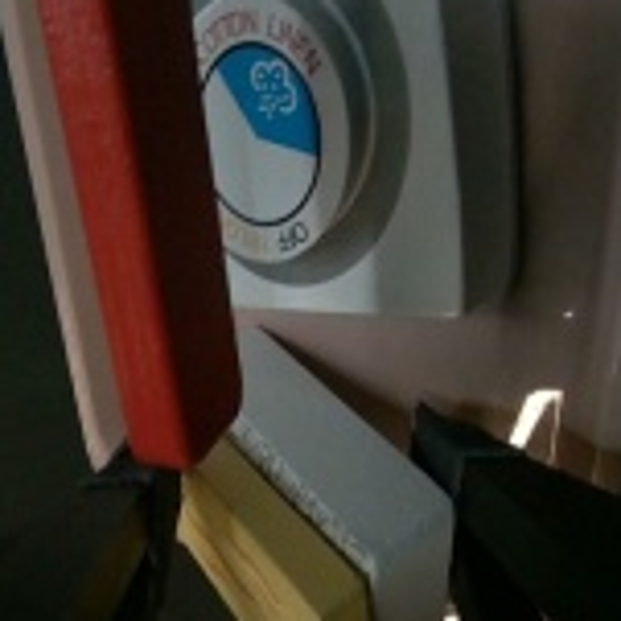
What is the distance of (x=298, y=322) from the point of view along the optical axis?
0.174 meters

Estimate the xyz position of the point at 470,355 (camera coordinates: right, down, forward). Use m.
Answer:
(0.038, 0.008, 0.156)

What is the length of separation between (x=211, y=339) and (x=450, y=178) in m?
0.049

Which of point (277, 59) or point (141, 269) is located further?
point (277, 59)

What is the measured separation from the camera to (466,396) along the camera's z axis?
0.525ft

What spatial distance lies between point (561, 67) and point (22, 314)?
18.6cm

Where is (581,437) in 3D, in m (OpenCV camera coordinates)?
(0.060, 0.021, 0.146)

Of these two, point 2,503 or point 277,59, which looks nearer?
point 277,59

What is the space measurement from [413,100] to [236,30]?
0.032 m

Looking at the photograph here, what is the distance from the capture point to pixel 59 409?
0.780 ft

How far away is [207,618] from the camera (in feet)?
0.787

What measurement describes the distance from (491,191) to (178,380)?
0.226 ft

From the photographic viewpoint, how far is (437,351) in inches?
6.28

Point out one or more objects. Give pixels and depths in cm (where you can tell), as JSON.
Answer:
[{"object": "pink plate", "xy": [618, 141], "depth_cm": 12.9}, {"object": "egg sushi", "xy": [281, 586]}]

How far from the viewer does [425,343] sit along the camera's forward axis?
6.31 inches

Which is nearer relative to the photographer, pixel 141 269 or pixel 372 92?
pixel 141 269

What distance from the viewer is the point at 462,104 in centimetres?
11.6

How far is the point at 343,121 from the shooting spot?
0.111m
